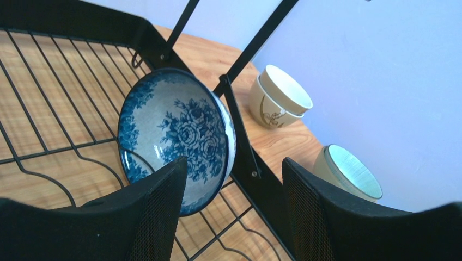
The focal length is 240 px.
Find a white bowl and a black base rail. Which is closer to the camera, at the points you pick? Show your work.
White bowl: pixel (268, 113), depth ~ 42.4 cm
Black base rail: pixel (70, 19), depth ~ 26.4 cm
Depths: 26.4 < 42.4
Closer to the camera: black base rail
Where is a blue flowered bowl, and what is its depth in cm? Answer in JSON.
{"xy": [175, 122], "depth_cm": 23.5}
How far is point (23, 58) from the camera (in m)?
0.240
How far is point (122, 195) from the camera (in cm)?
8.5
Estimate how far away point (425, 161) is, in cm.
51.0
